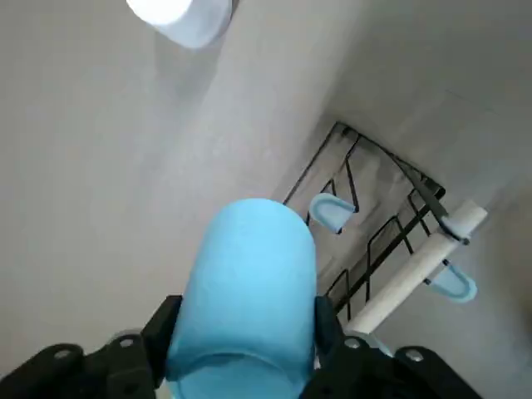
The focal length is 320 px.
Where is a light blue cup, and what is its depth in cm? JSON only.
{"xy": [243, 341], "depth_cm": 10.4}
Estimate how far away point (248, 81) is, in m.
0.33
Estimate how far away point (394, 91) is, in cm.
31.3
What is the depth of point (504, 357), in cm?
40.4
